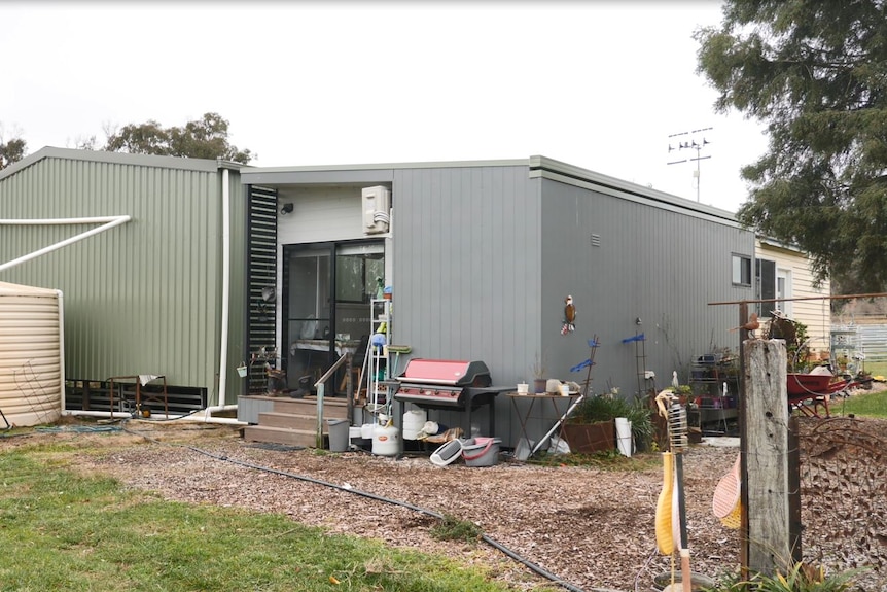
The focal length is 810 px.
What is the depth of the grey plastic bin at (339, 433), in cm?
905.5
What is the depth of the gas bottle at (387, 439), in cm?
870.3
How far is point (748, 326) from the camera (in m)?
4.133
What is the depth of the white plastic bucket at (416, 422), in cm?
878.9
